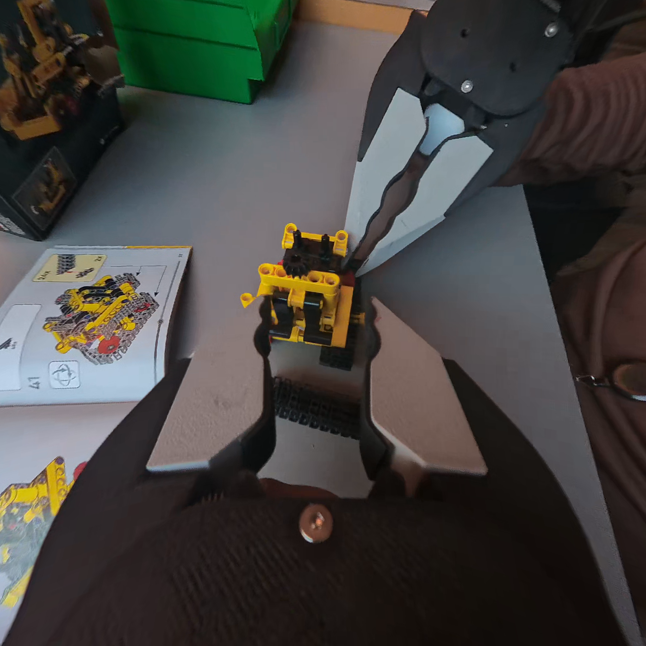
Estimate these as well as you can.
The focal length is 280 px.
From the camera's viewpoint, the closer of the spot at pixel (58, 47) and the spot at pixel (262, 633) is the spot at pixel (262, 633).
Measured from the camera, the spot at pixel (156, 226) is 22.8 cm away.
Along the camera's viewing axis, the spot at pixel (616, 414) is 22.2 cm out.
